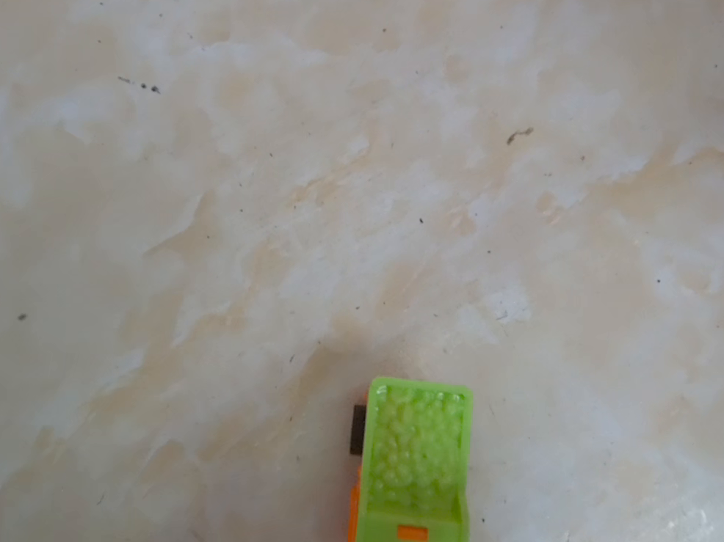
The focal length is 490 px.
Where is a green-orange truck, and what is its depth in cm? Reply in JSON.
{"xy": [410, 482], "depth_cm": 11.7}
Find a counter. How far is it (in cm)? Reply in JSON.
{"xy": [354, 166], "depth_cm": 15.9}
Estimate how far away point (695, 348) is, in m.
0.150
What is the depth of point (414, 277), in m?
0.153
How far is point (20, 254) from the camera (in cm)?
15.3
